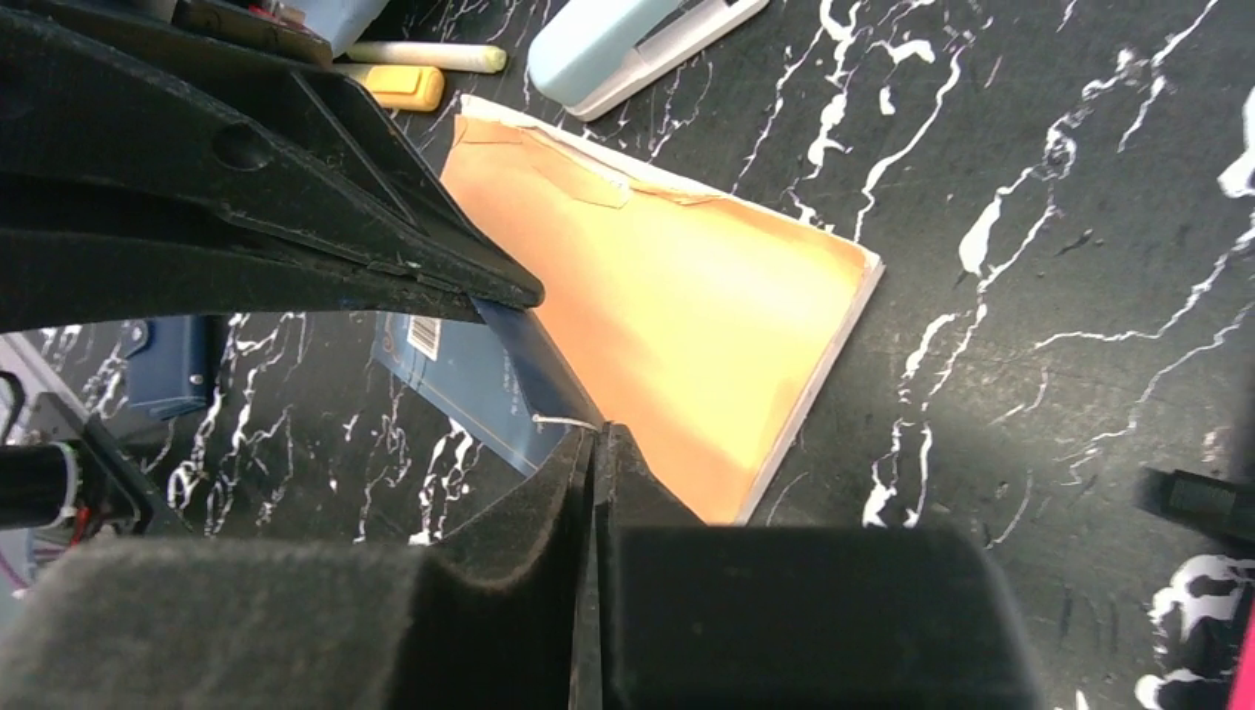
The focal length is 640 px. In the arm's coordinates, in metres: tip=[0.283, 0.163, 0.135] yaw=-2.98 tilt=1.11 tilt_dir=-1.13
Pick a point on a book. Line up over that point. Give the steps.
Book: pixel (699, 311)
Spot straight below the gripper: (743, 448)
Error right in the image ≈ -0.014 m
Error up in the image ≈ 0.054 m
Image right, in the arm's axes = (cos(yaw), sin(yaw)) = (cos(-2.98), sin(-2.98)) = (-0.987, -0.161)
Image up, in the arm's axes = (-sin(yaw), cos(yaw)) = (0.161, -0.987)
Move = error right × image right + error up × image up = -0.014 × (-0.987, -0.161) + 0.054 × (0.161, -0.987) = (0.023, -0.051) m
New position = tip + move = (0.283, 0.163) + (0.023, -0.051) = (0.306, 0.112) m
Distance to move = √(0.023² + (-0.051)²) = 0.056 m
Lined up before the move (within 0.02 m)? 0.056 ≥ 0.02, so no
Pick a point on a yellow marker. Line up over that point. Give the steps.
Yellow marker: pixel (407, 88)
Spot straight below the gripper: (743, 448)
Error right in the image ≈ -0.176 m
Error up in the image ≈ 0.197 m
Image right, in the arm's axes = (cos(yaw), sin(yaw)) = (cos(-2.98), sin(-2.98)) = (-0.987, -0.161)
Image up, in the arm's axes = (-sin(yaw), cos(yaw)) = (0.161, -0.987)
Move = error right × image right + error up × image up = -0.176 × (-0.987, -0.161) + 0.197 × (0.161, -0.987) = (0.205, -0.166) m
New position = tip + move = (0.283, 0.163) + (0.205, -0.166) = (0.488, -0.003) m
Distance to move = √(0.205² + (-0.166)²) = 0.264 m
Lined up before the move (within 0.02 m)? 0.264 ≥ 0.02, so no
